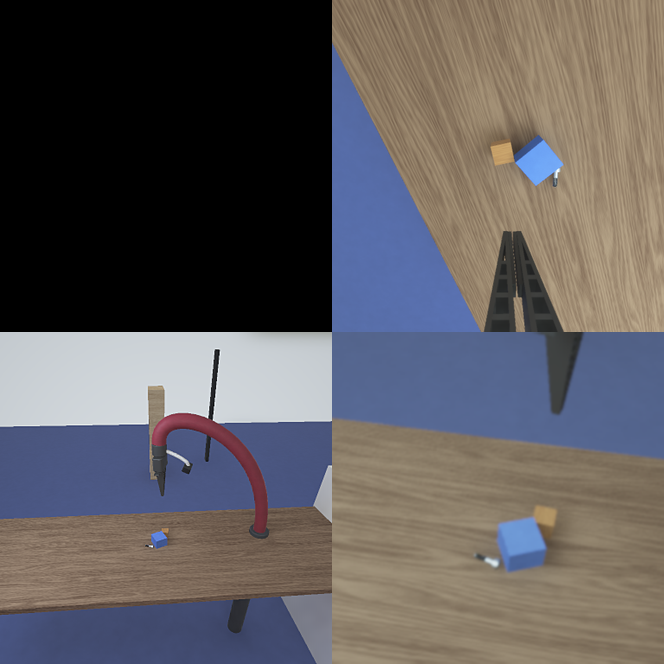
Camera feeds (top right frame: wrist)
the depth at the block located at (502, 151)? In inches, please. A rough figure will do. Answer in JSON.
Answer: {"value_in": 13}
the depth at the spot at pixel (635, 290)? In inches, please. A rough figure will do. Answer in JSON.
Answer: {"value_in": 18}
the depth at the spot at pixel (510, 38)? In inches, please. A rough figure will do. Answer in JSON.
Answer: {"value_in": 12}
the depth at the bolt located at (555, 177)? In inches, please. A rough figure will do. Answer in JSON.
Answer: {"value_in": 14}
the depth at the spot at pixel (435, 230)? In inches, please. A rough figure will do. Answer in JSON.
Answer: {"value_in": 16}
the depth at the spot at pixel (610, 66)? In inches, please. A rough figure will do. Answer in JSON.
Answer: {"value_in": 12}
